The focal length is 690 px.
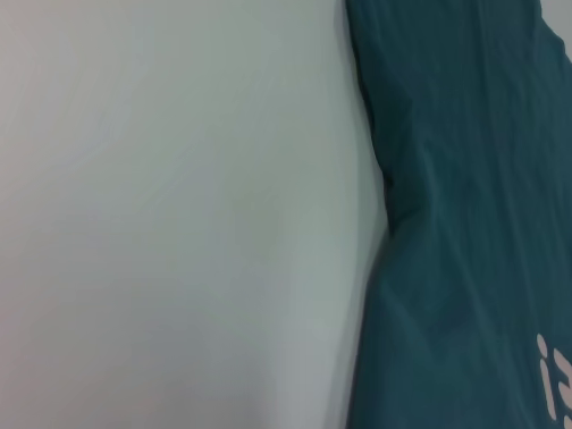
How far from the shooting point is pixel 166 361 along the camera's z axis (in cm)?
17.9

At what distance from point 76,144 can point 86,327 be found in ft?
0.161

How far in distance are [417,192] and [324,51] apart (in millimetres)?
79

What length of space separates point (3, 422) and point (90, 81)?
9.6 cm

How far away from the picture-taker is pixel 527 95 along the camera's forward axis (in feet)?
1.923

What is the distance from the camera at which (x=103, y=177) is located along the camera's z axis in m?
0.184

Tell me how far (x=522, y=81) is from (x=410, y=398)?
0.415m

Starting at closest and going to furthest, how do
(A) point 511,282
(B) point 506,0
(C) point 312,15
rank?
(C) point 312,15, (A) point 511,282, (B) point 506,0

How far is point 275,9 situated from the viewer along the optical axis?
0.298m

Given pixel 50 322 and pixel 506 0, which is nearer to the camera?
pixel 50 322

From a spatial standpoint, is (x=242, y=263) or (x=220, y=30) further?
(x=220, y=30)

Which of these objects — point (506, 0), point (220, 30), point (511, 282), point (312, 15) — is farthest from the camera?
point (506, 0)

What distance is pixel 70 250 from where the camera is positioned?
167mm

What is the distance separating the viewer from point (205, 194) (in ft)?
0.706

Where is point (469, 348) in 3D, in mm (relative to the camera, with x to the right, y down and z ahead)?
(78, 58, 302)

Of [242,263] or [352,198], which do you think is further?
[352,198]

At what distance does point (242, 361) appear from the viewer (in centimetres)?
20.1

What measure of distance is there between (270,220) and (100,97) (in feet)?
0.241

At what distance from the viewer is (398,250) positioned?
284 millimetres

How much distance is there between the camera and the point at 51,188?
169 mm

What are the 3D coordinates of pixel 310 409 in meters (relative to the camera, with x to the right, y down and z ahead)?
(0.008, 0.061, 0.218)

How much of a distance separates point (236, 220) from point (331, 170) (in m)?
0.074

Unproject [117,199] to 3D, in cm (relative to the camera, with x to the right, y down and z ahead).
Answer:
(-4.5, -0.4, 18.5)
